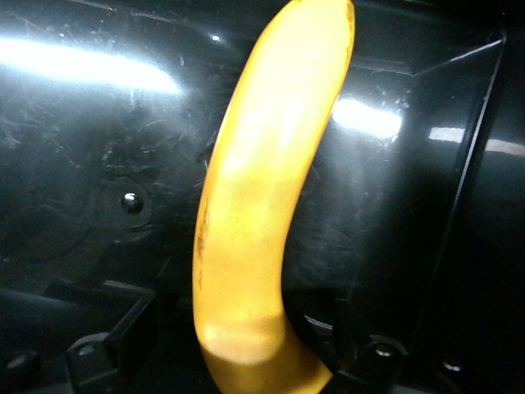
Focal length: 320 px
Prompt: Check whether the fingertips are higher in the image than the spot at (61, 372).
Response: yes

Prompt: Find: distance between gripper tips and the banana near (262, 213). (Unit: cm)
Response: 8.5

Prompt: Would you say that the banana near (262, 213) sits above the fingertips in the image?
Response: yes

